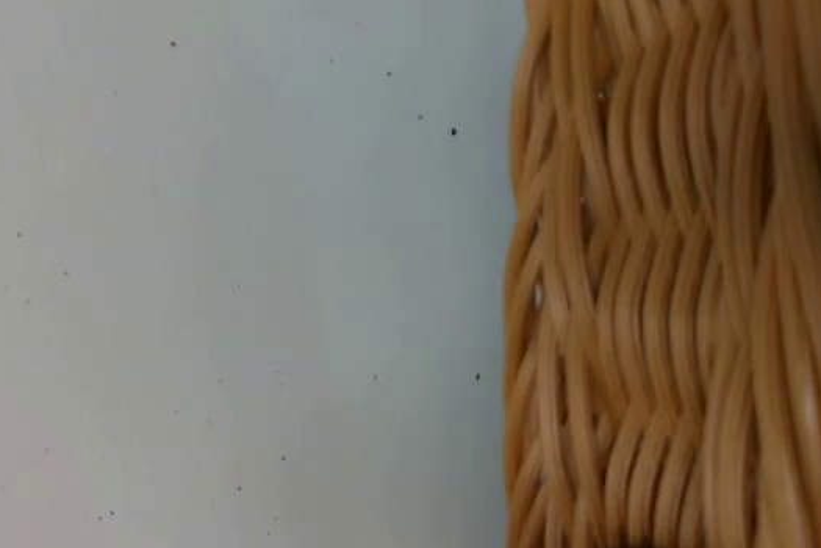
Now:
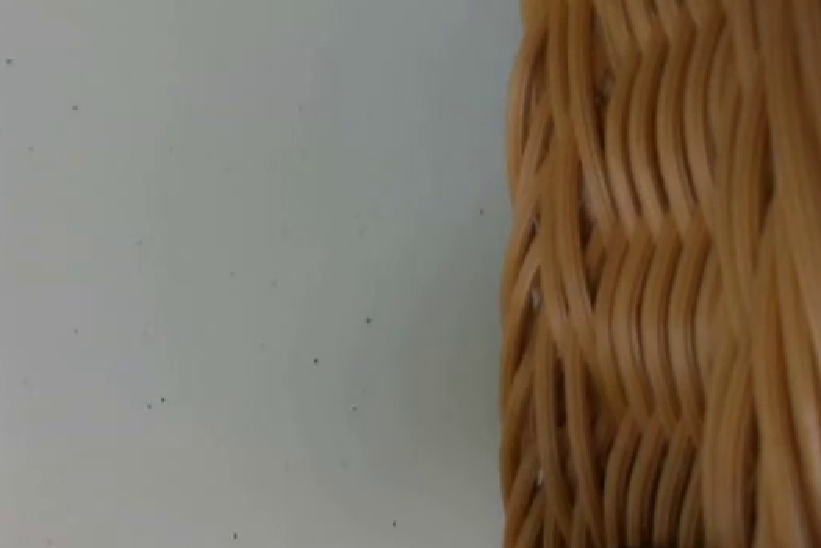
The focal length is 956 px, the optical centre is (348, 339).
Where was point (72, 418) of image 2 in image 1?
[46, 529]
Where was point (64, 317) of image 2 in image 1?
[49, 441]
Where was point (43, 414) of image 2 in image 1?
[22, 523]
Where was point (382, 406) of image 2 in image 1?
[304, 538]
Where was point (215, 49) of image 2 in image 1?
[189, 237]
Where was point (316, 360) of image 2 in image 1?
[252, 494]
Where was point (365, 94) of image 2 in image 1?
[302, 281]
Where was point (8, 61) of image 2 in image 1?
[29, 234]
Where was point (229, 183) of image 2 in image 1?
[192, 342]
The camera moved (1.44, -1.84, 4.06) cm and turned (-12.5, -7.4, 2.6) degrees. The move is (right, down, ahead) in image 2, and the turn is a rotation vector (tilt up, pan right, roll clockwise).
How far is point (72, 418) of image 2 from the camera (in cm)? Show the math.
Match in image 1: (46, 529)
Lens distortion: small
Corrected for the turn = (46, 529) rotated by (12.5, 7.4, -2.6) degrees = (186, 325)
Parallax in x = 186 - 72 = 114 px
Pixels from centre = 186 - 348 = -162 px
Depth = (focal length × move right - pixels from centre × move ahead) / parallax = (956 × 1.44 - (-162) × 4.06) / 114 = (1376.64 - (-657.72)) / 114 = 2034.36 / 114 = 17.8 cm
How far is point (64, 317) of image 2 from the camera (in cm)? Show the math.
Match in image 1: (49, 441)
Lens distortion: small
Corrected for the turn = (49, 441) rotated by (12.5, 7.4, -2.6) degrees = (181, 242)
Parallax in x = 181 - 64 = 117 px
Pixels from centre = 181 - 348 = -167 px
Depth = (focal length × move right - pixels from centre × move ahead) / parallax = (956 × 1.44 - (-167) × 4.06) / 117 = (1376.64 - (-678.02)) / 117 = 2054.66 / 117 = 17.6 cm
